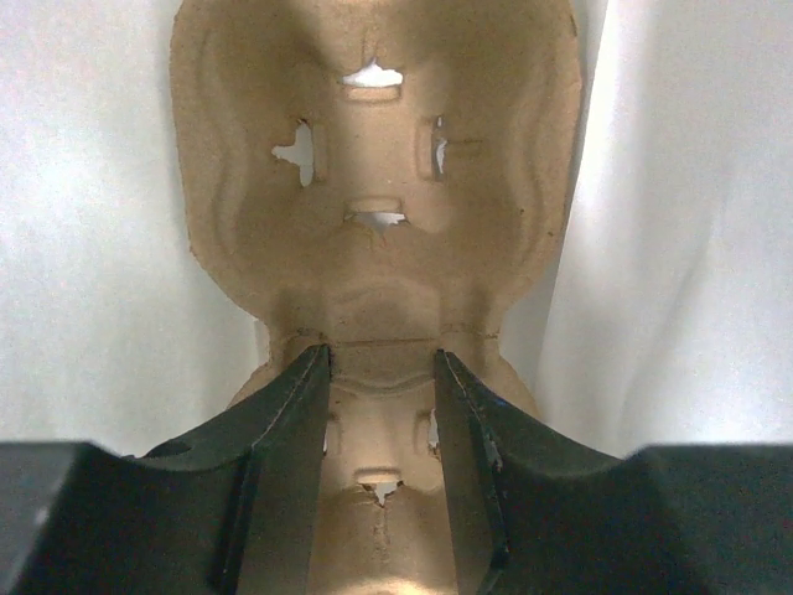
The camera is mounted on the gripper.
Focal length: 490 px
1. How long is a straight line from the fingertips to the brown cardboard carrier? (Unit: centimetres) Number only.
6.5
